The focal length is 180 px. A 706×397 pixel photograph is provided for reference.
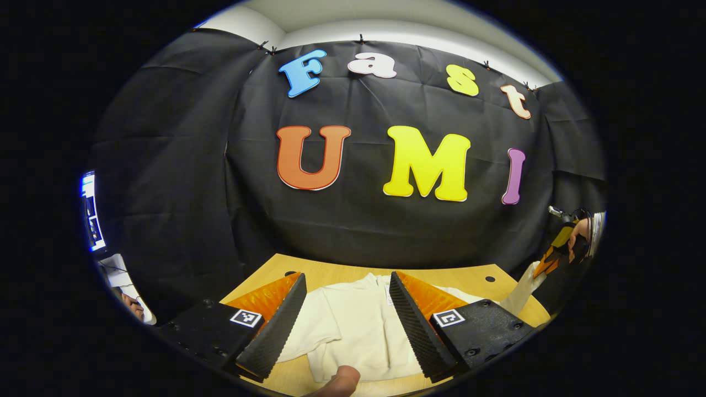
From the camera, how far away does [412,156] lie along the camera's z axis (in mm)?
587

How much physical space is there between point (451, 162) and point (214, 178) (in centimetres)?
98.2

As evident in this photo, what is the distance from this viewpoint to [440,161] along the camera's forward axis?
1.889 feet

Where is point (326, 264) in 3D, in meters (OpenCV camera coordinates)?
(-0.102, 0.278, 0.675)

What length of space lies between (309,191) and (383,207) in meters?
0.287

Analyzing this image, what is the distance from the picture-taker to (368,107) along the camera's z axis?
59.4cm

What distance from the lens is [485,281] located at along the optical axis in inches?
19.77

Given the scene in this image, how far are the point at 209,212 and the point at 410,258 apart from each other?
895mm

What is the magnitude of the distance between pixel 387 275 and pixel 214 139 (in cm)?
96.9

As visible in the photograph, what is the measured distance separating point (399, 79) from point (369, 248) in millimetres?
831

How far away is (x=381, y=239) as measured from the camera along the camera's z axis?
0.651 m

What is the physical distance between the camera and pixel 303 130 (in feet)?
2.079

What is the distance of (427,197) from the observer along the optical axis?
1.988 feet

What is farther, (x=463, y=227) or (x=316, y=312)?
(x=463, y=227)

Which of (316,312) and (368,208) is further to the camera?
(368,208)

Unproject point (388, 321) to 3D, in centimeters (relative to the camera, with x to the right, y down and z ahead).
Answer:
(9.6, 34.7, 35.8)

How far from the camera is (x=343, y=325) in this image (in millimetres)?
340

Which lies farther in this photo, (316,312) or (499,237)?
(499,237)

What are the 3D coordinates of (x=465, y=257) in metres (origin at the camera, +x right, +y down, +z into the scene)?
(0.512, 0.274, 0.643)

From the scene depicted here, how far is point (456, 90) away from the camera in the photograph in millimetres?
535

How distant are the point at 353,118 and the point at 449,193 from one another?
1.609 feet
